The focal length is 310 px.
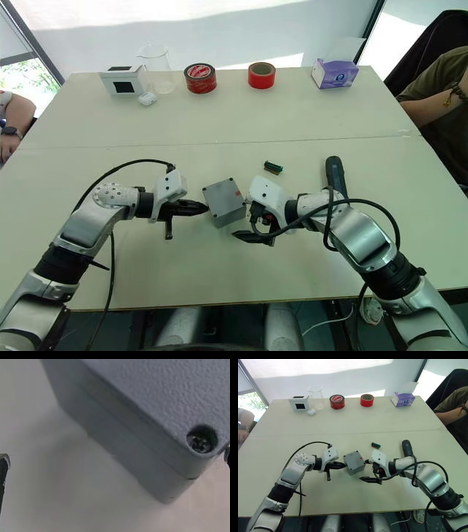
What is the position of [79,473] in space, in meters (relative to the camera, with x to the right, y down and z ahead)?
(-0.017, 0.013, 0.149)

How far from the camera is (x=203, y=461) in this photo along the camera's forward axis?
0.089 meters

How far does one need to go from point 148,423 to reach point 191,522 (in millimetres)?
65

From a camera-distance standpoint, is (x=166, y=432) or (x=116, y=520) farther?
(x=116, y=520)

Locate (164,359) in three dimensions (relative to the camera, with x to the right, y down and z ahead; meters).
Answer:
(0.015, -0.027, 0.098)

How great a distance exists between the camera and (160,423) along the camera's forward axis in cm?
8.9

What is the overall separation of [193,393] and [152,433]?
0.054 feet

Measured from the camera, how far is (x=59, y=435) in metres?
0.157

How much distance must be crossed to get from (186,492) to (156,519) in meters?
0.019

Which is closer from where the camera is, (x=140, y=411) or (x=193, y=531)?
(x=140, y=411)

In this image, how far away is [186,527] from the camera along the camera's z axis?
0.455 feet

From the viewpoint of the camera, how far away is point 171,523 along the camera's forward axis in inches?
5.50

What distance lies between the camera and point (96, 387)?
102 mm

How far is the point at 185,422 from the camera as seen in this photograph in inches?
3.53

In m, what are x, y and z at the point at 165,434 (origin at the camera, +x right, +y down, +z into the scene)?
(0.014, -0.003, 0.090)

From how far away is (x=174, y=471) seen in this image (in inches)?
4.08

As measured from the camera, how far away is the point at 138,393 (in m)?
0.092

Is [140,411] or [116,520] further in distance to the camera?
[116,520]

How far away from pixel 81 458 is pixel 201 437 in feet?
0.246
